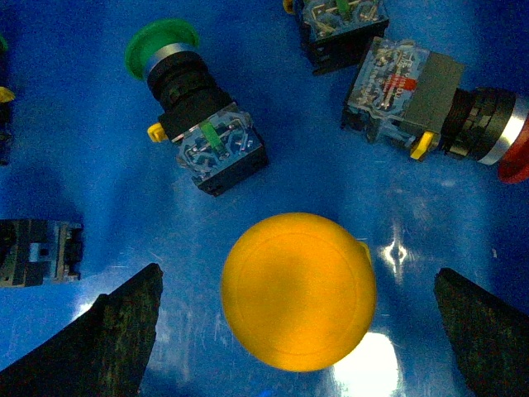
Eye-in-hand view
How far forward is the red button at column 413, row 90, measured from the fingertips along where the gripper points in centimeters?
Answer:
6.1
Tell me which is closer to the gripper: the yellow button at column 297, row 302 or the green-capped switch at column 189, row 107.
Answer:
yellow button
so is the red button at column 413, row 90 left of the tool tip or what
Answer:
No
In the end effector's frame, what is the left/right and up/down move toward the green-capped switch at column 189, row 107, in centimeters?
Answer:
left: 4.1 / up: 3.3
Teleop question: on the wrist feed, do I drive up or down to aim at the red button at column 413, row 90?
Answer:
up
